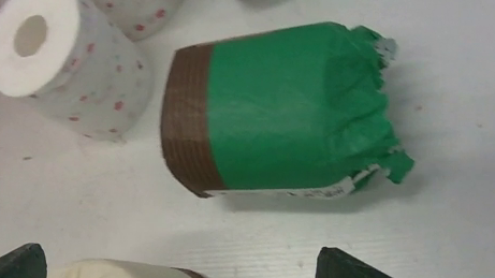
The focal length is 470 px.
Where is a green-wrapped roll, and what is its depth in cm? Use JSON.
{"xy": [276, 125], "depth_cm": 29.0}
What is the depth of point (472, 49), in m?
0.339
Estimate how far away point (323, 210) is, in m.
0.360
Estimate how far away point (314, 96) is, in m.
0.282
